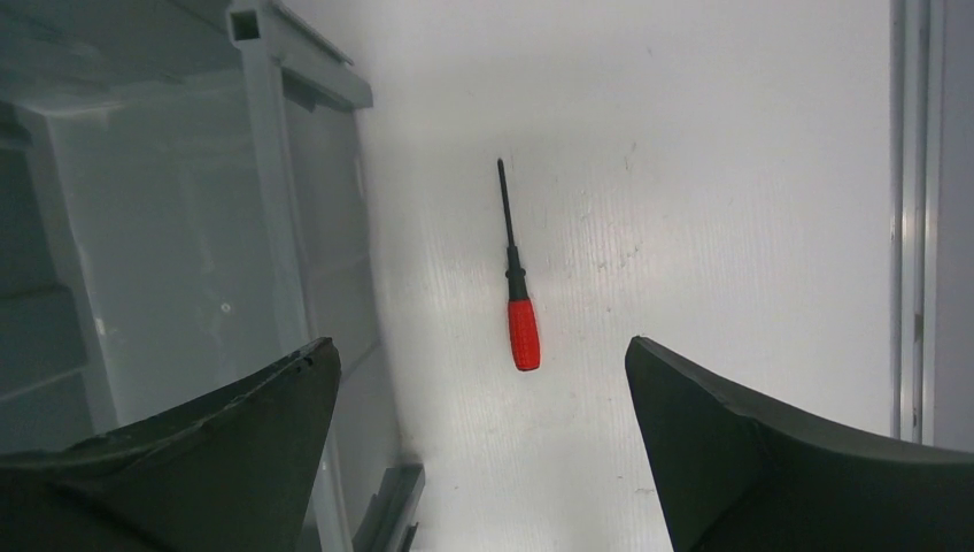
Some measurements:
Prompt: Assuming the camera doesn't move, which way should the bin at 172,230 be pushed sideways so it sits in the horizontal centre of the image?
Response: Right

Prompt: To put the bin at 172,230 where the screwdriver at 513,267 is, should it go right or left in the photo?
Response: Right

